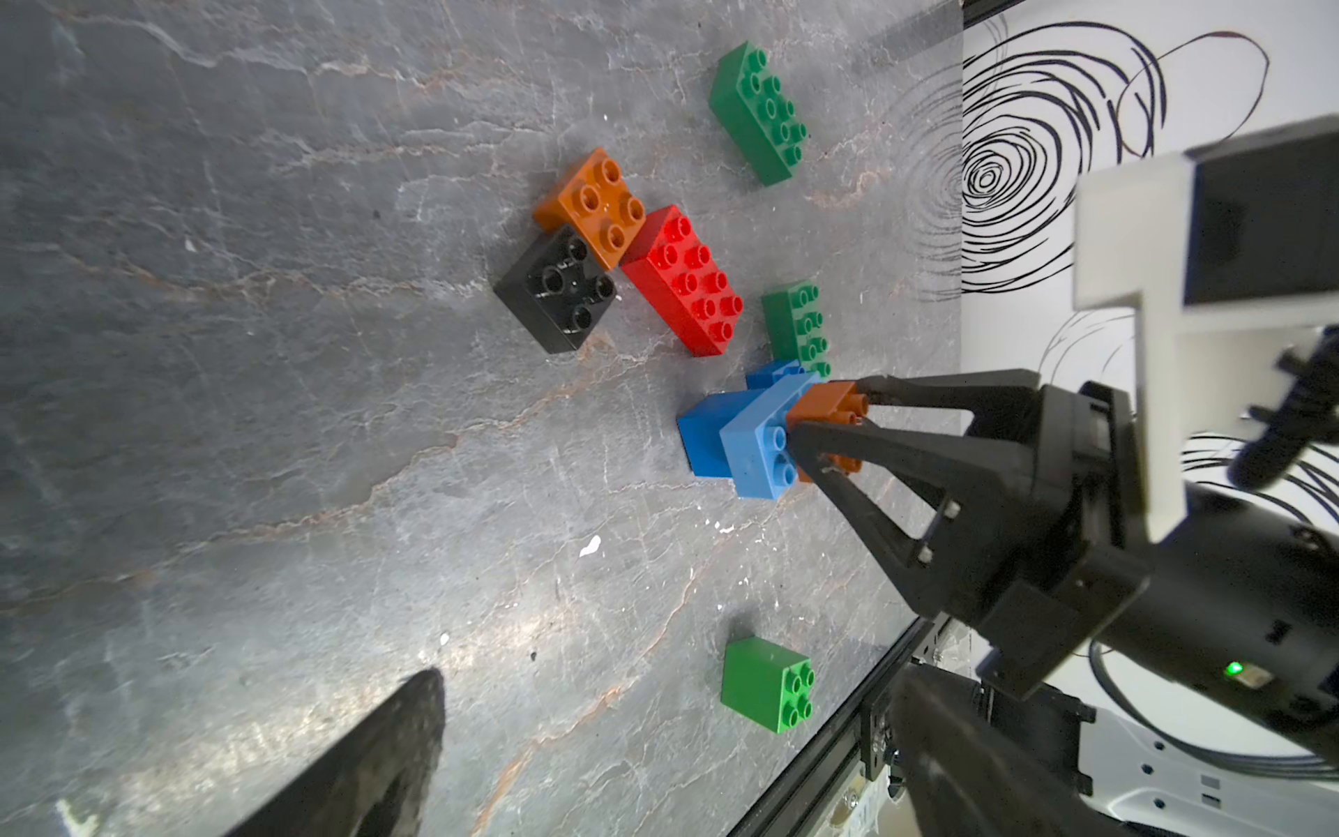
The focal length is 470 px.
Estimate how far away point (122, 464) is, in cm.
10.8
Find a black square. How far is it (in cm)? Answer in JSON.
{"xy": [555, 289], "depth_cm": 16.5}
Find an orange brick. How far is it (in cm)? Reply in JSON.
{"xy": [593, 201], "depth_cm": 17.6}
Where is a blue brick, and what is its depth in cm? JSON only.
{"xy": [764, 472], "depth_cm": 20.1}
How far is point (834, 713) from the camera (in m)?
0.389
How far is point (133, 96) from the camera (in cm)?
10.8
